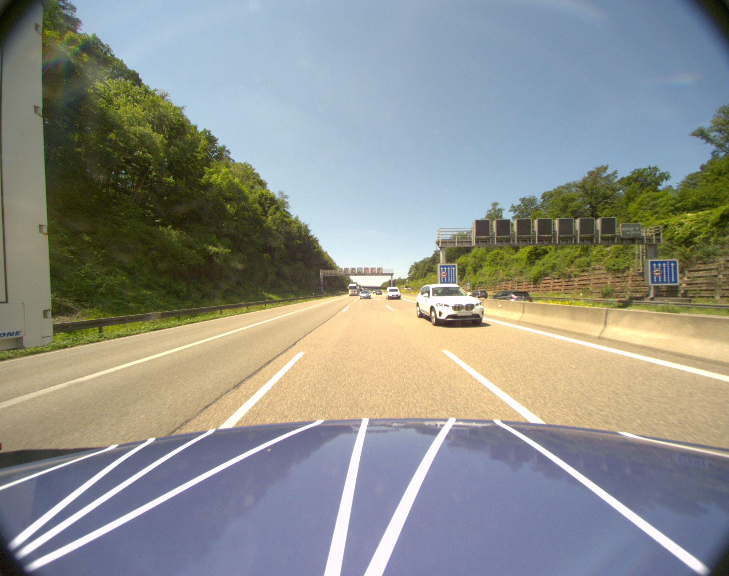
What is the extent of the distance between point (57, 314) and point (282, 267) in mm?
52683

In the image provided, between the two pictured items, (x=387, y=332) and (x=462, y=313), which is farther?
(x=462, y=313)

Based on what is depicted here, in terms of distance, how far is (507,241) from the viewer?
23801 millimetres

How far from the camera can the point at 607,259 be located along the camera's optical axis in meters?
31.9

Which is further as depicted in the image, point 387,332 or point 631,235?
point 631,235

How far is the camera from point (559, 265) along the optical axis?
39.2m

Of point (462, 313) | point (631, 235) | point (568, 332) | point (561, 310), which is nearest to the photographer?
point (568, 332)

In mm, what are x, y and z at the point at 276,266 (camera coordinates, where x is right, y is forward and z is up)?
(-18157, 52234, 4970)

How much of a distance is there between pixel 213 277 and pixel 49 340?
3384 centimetres

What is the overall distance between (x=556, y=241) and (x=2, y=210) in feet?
98.4

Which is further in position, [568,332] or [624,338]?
[568,332]

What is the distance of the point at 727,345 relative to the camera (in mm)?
4475

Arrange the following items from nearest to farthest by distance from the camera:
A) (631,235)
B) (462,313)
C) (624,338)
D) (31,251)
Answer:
(31,251) < (624,338) < (462,313) < (631,235)

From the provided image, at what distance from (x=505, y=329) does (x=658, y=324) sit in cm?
415

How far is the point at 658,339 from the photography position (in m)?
5.52

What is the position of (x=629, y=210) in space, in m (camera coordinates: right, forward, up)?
(50.72, 49.21, 15.46)

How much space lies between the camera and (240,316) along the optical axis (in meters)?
18.2

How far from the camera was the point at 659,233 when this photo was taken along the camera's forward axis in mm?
26671

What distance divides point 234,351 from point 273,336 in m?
2.38

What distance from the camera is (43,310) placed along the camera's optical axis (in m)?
2.14

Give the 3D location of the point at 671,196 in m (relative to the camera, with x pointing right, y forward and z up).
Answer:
(51.17, 42.90, 15.82)

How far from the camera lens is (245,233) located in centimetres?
4759

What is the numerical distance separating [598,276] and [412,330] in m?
36.2
